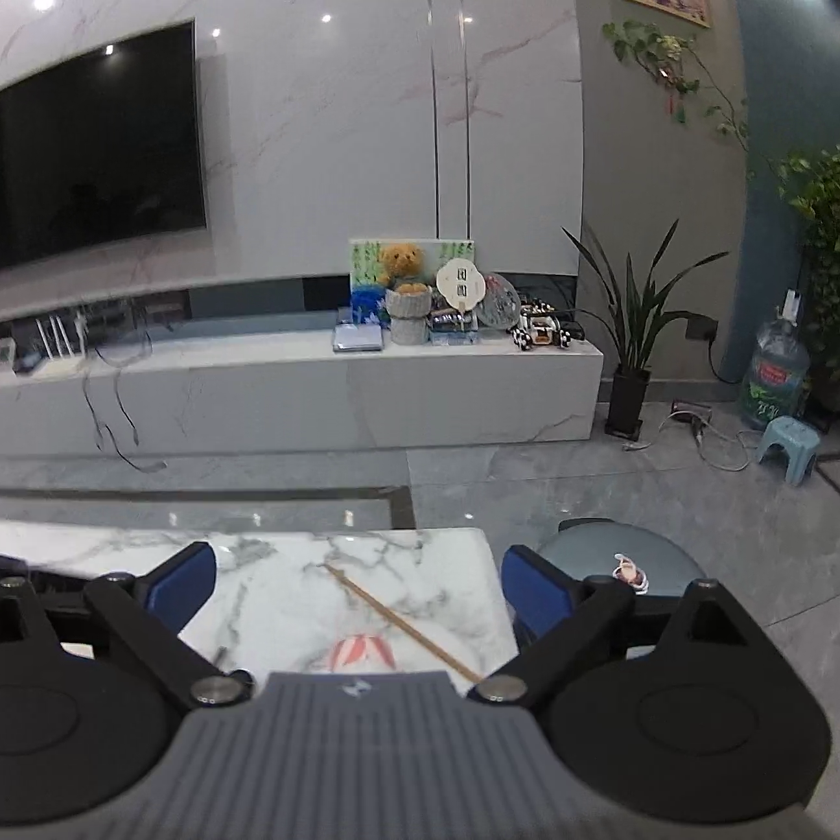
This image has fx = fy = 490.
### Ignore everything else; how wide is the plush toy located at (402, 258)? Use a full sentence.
Side to side, the width of the plush toy located at (402, 258) is about 0.122 metres.

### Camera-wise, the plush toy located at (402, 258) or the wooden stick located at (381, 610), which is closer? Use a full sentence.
Between the plush toy located at (402, 258) and the wooden stick located at (381, 610), the one closer to the camera is the wooden stick.

